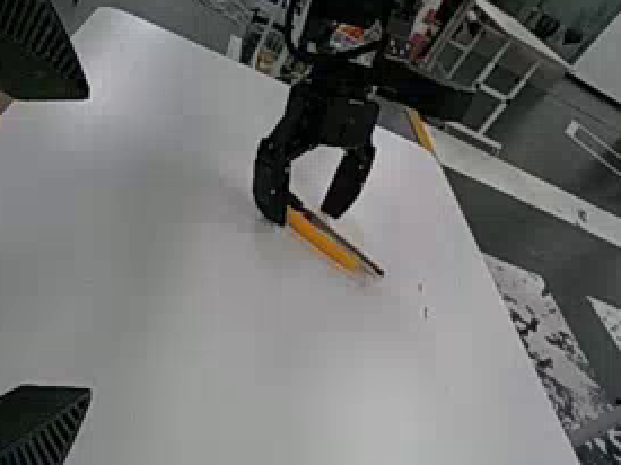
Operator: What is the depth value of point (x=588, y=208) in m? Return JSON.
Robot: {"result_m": 3.79}
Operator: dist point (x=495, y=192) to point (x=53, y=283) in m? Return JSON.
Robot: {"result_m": 3.09}
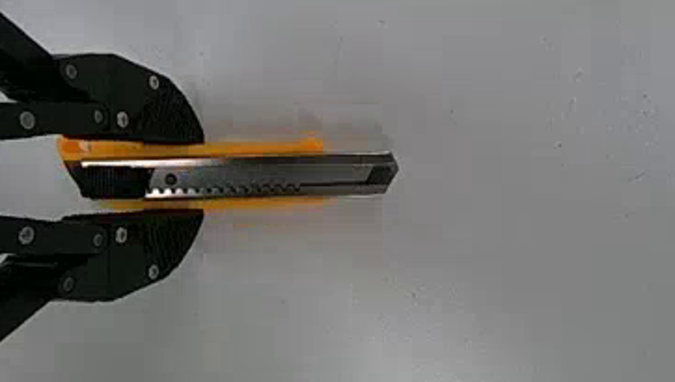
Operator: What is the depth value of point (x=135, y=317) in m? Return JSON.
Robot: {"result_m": 0.21}
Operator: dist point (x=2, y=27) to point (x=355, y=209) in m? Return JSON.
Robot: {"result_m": 0.14}
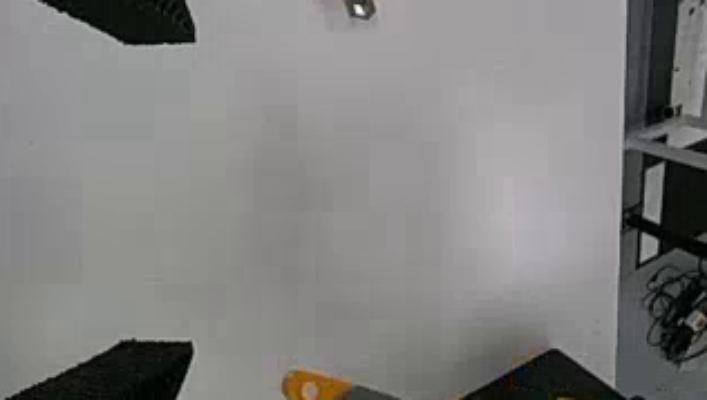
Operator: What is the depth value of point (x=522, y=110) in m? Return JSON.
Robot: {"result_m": 0.42}
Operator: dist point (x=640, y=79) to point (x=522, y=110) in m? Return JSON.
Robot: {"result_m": 1.37}
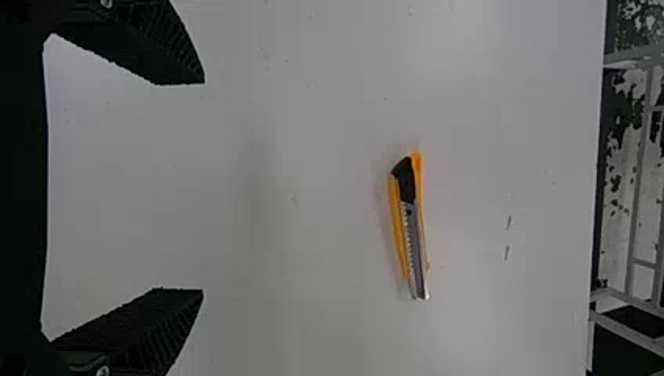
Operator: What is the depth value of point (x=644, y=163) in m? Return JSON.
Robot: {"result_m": 1.50}
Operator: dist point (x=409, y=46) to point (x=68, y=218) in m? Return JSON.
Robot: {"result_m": 0.32}
